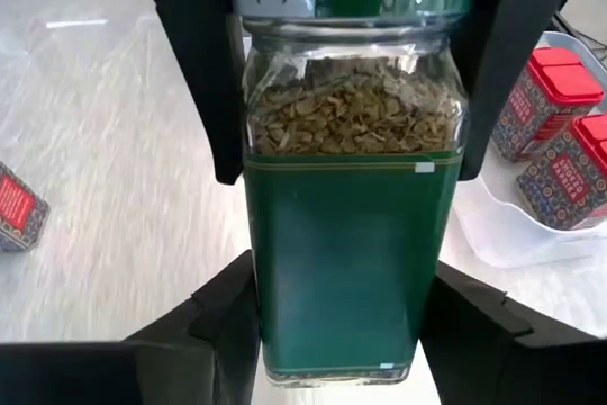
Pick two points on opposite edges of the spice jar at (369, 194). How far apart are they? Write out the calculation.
Physical size ≈ 4.3 cm
Opposite edges: (246, 194), (452, 194)
Size in the image = 452 − 246 = 206 px
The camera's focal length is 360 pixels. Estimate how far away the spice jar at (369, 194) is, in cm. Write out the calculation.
Depth = focal length × physical size ÷ size in the image = 360 × 4.3 ÷ 206 = 7.5 cm
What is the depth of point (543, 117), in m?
0.303
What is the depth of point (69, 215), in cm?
30.8
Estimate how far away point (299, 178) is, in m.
0.073
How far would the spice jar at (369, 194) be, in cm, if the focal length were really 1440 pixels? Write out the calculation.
Depth = focal length × physical size ÷ size in the image = 1440 × 4.3 ÷ 206 = 30.1 cm
